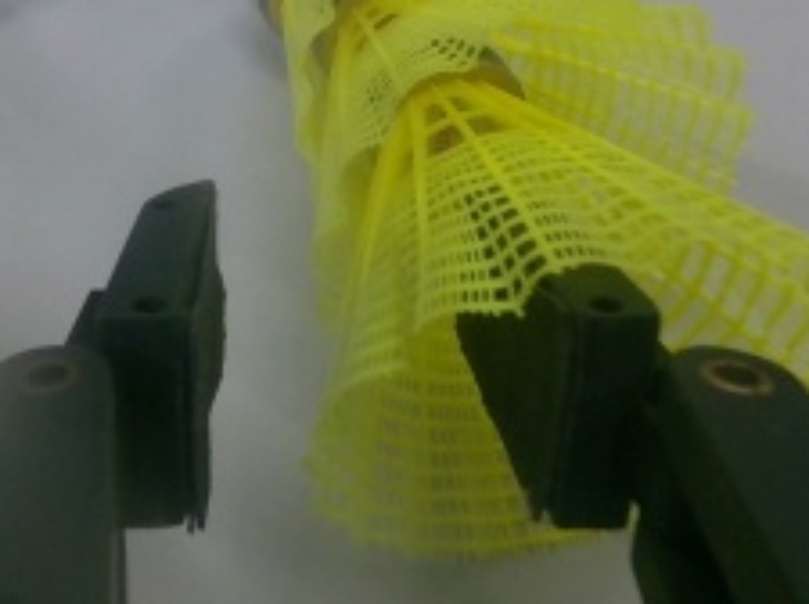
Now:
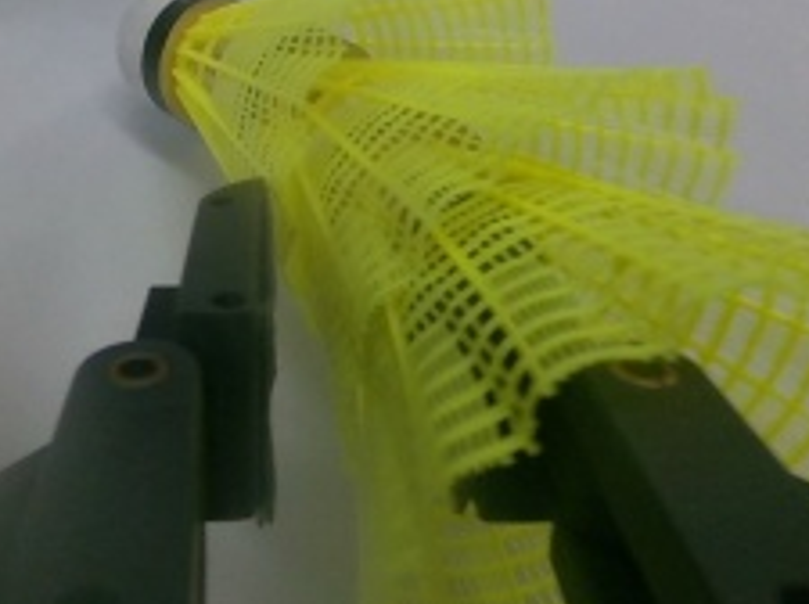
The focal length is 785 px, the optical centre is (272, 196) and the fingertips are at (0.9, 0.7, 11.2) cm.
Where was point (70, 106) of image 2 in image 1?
[199, 35]
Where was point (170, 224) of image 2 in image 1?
[272, 141]
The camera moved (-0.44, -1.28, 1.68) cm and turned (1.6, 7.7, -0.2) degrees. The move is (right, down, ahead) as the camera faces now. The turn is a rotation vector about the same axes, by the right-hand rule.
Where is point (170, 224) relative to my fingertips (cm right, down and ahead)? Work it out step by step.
In image 1: (272, 141)
Lens distortion: small
With the camera's turn undone = (272, 141) rotated by (-1.6, -7.7, 0.2) degrees = (166, 162)
Parallax in y = 162 - 224 = -62 px
Pixels from centre = 162 - 196 = -34 px
Depth = (focal length * move down - pixels from centre * move ahead) / parallax = (785 * (-1.28) - (-34) * 1.68) / (-62) = (-1004.8 - (-57.12)) / (-62) = -947.68 / (-62) = 15.3 cm
Right of the camera = (x - centre x) * depth / focal length = (170 - 272) * 15.3 / 785 = -2.0 cm
Down from the camera = (y - centre y) * depth / focal length = (224 - 196) * 15.3 / 785 = 0.5 cm
Offset = (right, down, depth) - fingertips = (-2.0, 0.5, 15.3) - (0.9, 0.7, 11.2) = (-2.9, -0.2, 4.1) cm
Is that point where the fingertips would close? no
